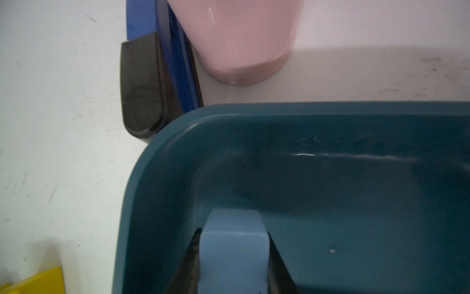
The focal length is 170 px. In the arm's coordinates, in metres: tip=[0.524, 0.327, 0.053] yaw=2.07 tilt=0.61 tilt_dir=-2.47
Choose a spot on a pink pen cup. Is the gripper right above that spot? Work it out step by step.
Pink pen cup: at (241, 38)
Going straight down, the gripper lands at: (236, 240)
Gap right in the image ~ 0.004 m
Gap up in the image ~ 0.108 m
Image right, in the arm's axes = (cos(yaw), sin(yaw)) = (cos(2.07), sin(2.07)) = (-0.479, 0.878)
Image up, in the arm's axes = (-sin(yaw), cos(yaw)) = (-0.878, -0.479)
Move = gap right * image right + gap up * image up = 0.004 * (-0.479, 0.878) + 0.108 * (-0.878, -0.479) = (-0.097, -0.048) m
Target = tip + move = (0.524, 0.327) + (-0.097, -0.048) = (0.427, 0.279) m
Distance to move = sqrt((-0.097)**2 + (-0.048)**2) = 0.108 m
Lined up (within 0.02 m)? 0.108 >= 0.02, so no
